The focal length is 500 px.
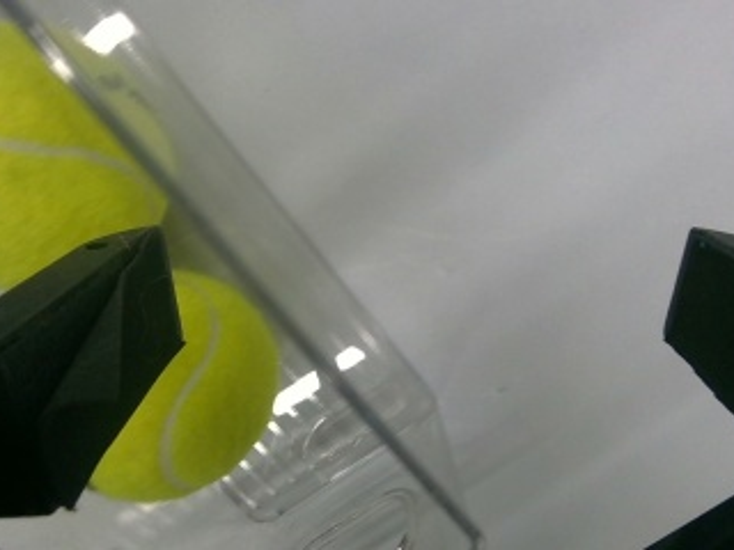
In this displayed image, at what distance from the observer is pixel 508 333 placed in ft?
0.623

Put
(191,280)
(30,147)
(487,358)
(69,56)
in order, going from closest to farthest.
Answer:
(30,147) < (191,280) < (69,56) < (487,358)

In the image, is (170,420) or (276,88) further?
(276,88)

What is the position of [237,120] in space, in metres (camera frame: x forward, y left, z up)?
(0.168, 0.043, 0.051)

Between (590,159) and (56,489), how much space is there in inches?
6.82

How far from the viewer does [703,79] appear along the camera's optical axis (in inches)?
6.43

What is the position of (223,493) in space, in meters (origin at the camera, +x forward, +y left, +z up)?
(0.209, 0.059, -0.090)

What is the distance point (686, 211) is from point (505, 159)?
0.073 meters

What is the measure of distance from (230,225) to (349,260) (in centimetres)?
4.3

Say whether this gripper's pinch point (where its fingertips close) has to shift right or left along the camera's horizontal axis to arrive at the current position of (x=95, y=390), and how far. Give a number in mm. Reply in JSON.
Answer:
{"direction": "left", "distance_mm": 49}

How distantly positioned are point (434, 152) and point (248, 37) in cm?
7.0

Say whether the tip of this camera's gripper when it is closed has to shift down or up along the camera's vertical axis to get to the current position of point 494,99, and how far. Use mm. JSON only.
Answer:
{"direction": "up", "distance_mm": 55}

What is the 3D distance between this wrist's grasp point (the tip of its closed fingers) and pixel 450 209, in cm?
7.4

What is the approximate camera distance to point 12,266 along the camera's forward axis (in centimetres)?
11.9

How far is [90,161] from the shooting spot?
0.117 metres

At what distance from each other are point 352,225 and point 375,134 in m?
0.033

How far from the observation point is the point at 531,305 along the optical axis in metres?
0.187

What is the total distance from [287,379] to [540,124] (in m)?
0.132

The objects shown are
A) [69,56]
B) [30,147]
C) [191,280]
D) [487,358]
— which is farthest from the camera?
[487,358]

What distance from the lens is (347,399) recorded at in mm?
197

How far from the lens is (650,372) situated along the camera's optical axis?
0.638 ft

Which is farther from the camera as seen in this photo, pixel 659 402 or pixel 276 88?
pixel 659 402

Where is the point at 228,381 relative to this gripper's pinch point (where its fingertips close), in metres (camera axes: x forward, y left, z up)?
(0.028, 0.049, -0.033)

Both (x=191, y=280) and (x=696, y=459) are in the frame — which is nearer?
(x=191, y=280)

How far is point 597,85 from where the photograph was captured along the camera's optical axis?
16.4 cm

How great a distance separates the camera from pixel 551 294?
185 mm

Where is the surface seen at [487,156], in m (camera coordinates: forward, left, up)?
(0.171, -0.042, 0.041)
